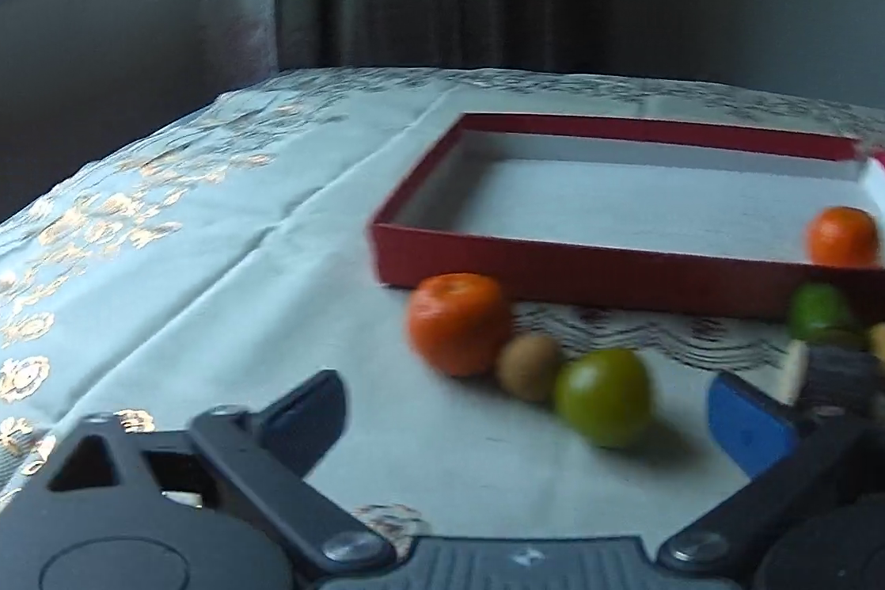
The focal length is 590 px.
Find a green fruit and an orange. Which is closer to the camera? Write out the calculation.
Green fruit: at (603, 394), depth ~ 19.0 cm
Orange: at (457, 316), depth ~ 22.3 cm
Compare the depths: 19.0 < 22.3
Closer to the camera: green fruit
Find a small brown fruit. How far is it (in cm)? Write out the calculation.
Pixel: (528, 366)
Edges: (517, 397), (538, 333)
Size in the image = sqrt((538 - 517)**2 + (397 - 333)**2) = 67 px
True size ~ 2.5 cm
Depth = focal length * true size / size in the image = 590 * 2.5 / 67 = 22.0 cm
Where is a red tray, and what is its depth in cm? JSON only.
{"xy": [590, 212], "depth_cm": 35.7}
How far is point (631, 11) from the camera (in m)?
1.298
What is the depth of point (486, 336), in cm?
22.4
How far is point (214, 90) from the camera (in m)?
0.792
